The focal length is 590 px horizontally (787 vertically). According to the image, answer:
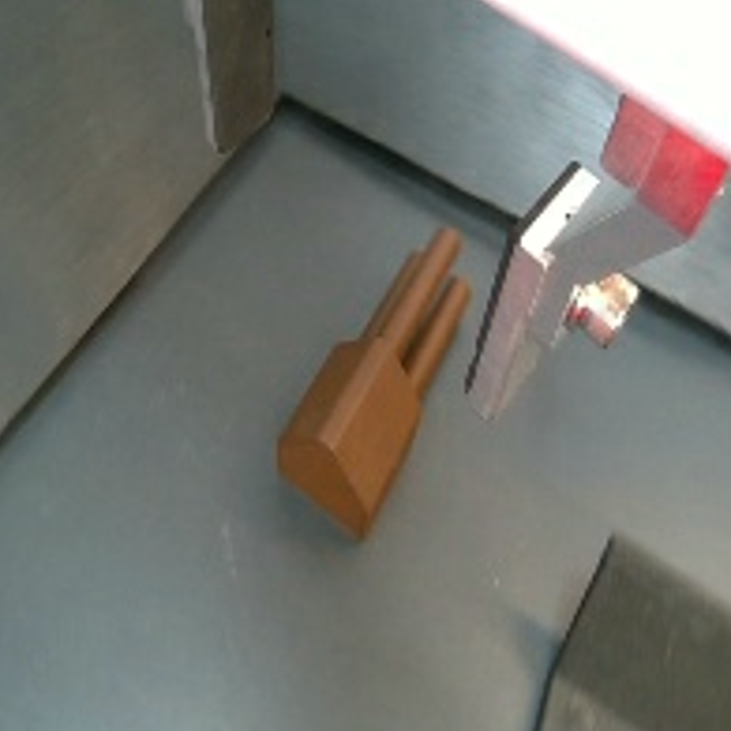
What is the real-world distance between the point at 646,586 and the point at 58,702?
0.622ft

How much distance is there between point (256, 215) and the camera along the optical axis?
290 mm

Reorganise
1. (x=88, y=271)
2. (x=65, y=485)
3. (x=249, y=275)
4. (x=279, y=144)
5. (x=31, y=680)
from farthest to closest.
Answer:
(x=279, y=144), (x=249, y=275), (x=88, y=271), (x=65, y=485), (x=31, y=680)

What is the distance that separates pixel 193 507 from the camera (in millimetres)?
218

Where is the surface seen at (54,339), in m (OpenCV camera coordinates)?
(-0.126, -0.008, 0.228)

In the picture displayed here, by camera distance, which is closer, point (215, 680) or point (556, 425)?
point (215, 680)

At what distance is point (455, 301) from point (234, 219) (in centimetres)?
11.3

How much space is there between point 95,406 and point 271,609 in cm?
9.6

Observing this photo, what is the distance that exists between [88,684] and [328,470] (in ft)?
0.312

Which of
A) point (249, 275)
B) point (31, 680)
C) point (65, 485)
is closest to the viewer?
point (31, 680)

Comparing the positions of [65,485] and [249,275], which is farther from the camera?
[249,275]

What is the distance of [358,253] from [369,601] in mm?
129

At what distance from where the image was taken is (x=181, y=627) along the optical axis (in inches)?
7.82

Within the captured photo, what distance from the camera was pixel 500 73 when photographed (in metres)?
0.292

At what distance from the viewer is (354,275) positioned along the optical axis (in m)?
0.279

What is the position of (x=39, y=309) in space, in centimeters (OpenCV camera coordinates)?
(-13.1, -1.7, 22.4)

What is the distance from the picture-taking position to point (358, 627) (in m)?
0.207

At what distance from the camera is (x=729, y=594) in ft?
0.756

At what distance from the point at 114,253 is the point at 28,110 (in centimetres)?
5.4

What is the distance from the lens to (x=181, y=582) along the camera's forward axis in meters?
0.205

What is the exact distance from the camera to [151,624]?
0.648 ft

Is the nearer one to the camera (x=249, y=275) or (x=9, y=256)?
(x=9, y=256)

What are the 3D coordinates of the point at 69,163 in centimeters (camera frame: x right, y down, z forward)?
(-12.3, -6.3, 23.3)
